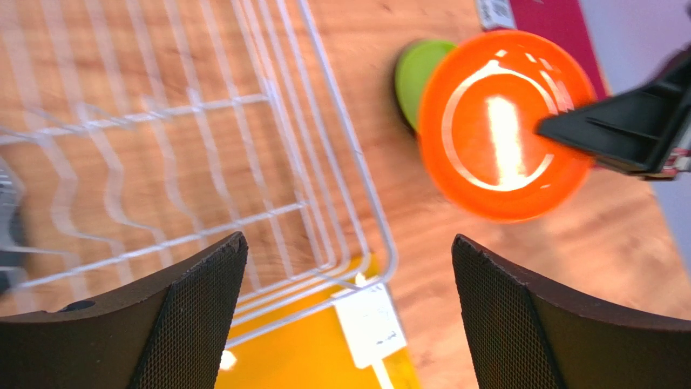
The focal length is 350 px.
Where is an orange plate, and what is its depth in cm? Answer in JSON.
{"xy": [507, 80], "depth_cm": 28.6}
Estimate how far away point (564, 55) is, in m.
0.276
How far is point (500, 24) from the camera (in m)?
0.507
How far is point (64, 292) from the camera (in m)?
0.268
